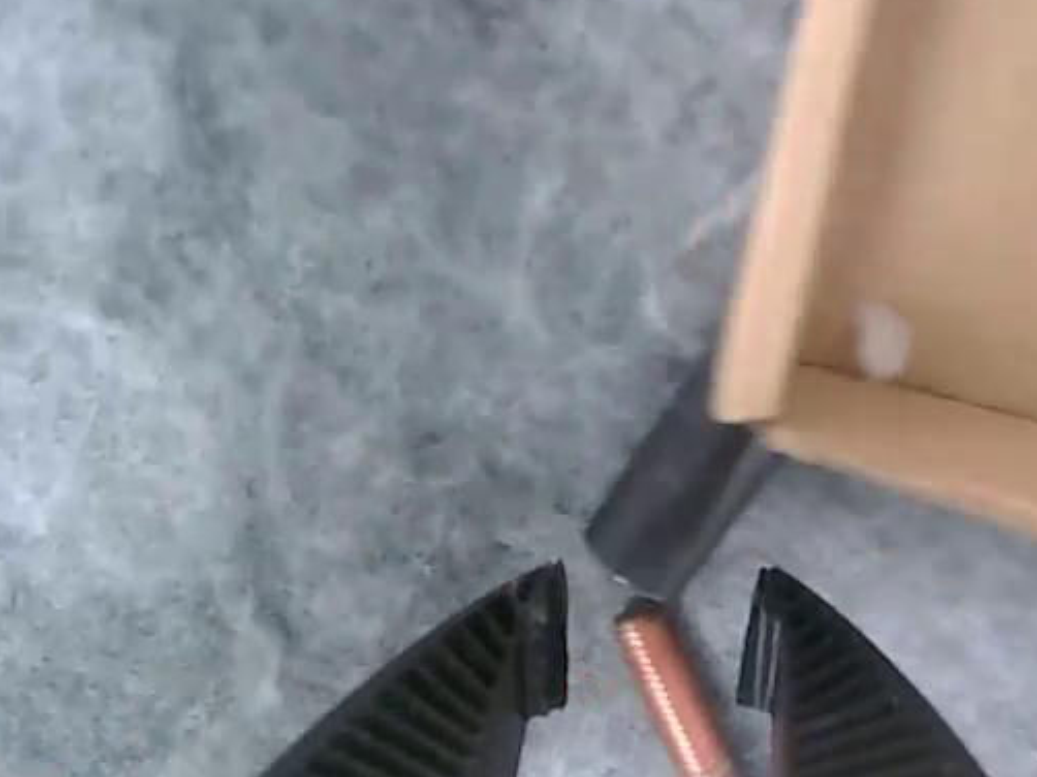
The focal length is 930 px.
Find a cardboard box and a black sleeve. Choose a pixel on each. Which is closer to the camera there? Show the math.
Cardboard box: pixel (769, 224), depth ≈ 9.9 cm
Black sleeve: pixel (676, 494), depth ≈ 14.3 cm
Comparison: 9.9 < 14.3
Closer: cardboard box
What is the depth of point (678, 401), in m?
0.145
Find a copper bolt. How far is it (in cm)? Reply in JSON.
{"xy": [686, 747], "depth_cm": 15.8}
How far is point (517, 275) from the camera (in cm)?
14.8
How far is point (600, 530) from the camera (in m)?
0.151
